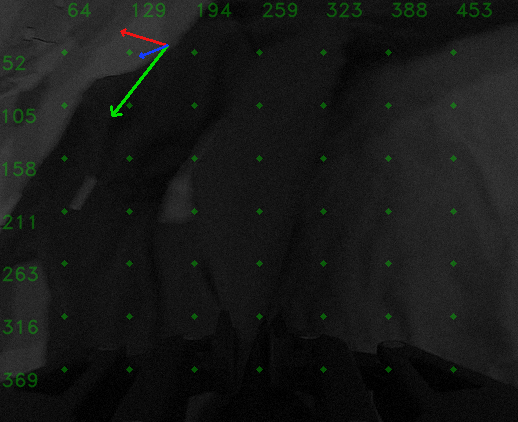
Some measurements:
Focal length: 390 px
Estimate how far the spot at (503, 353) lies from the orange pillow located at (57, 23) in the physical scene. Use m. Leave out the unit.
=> 1.224
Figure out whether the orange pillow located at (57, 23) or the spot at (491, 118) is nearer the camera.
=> spot at (491, 118)
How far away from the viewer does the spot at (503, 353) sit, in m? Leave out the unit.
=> 0.213
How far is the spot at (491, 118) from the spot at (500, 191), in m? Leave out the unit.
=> 0.076
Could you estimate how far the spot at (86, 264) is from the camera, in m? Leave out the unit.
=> 0.457
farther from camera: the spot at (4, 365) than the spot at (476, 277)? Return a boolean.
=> true
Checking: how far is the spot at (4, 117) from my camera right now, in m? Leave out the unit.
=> 0.967
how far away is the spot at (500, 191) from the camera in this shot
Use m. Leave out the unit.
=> 0.266
